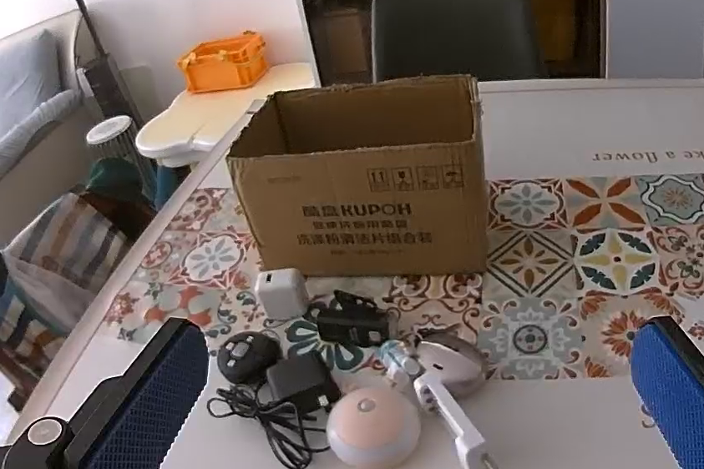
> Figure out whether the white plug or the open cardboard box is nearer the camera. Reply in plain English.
The white plug, I think.
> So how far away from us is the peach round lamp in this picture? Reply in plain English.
34.3 cm from the camera.
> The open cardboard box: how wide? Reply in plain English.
The open cardboard box: about 23.1 cm.
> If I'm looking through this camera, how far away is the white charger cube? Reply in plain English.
It's 47.0 cm away.
